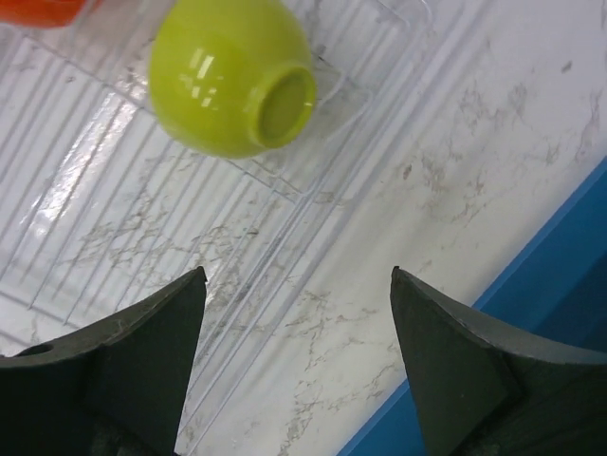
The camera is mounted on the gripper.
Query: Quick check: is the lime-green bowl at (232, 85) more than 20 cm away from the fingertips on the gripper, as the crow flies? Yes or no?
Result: No.
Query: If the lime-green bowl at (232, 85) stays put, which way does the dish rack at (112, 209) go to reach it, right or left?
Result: right
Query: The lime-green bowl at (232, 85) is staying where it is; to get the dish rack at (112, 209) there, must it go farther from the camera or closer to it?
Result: closer
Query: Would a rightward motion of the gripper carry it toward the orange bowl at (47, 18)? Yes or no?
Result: No.
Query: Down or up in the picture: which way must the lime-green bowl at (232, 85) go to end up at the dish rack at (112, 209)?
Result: down
